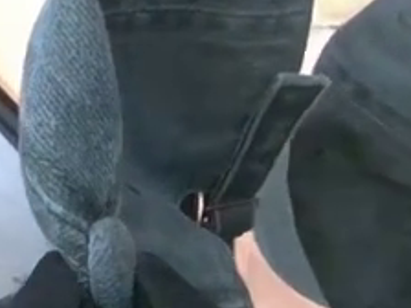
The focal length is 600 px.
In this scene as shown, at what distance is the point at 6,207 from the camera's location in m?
1.545

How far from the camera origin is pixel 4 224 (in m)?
1.551

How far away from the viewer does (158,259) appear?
3.74 inches

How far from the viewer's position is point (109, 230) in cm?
9.0

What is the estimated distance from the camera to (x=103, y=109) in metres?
0.097

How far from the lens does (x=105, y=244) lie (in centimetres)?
8.9

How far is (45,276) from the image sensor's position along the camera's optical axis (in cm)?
8.4

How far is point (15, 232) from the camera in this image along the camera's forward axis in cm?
154.2

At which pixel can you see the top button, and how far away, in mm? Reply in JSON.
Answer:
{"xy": [107, 250], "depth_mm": 89}

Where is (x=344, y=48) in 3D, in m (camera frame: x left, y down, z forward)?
(-0.058, -0.046, 0.284)

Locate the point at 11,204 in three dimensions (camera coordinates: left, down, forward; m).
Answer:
(0.518, 0.136, 1.541)
